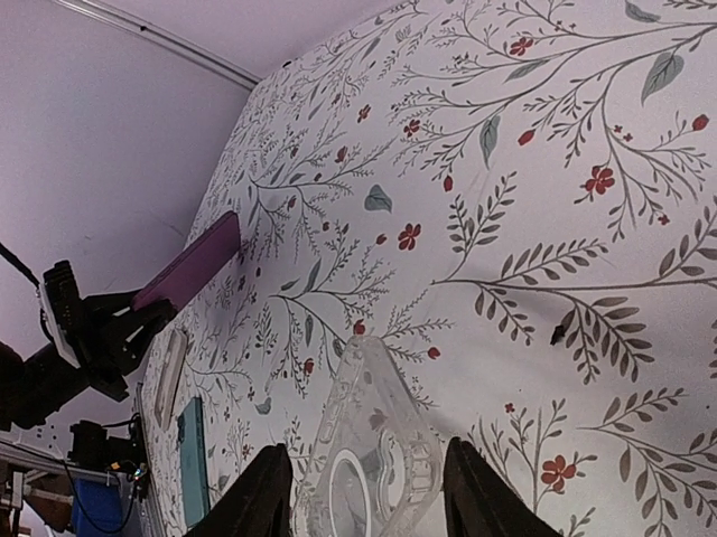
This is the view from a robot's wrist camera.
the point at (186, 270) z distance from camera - 347mm.
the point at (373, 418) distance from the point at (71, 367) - 278mm.
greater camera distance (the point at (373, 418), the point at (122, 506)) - The point at (122, 506).
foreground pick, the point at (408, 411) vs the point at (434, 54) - The point at (408, 411).
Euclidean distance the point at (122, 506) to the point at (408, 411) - 945mm.
